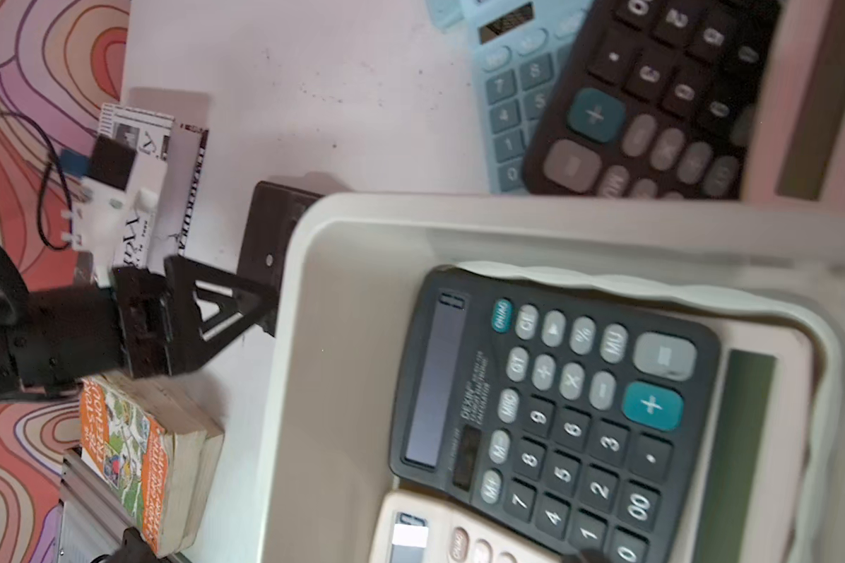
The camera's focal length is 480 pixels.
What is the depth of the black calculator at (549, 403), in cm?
23.5
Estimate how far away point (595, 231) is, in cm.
14.4
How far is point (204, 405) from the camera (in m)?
0.503
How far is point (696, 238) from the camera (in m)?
0.128
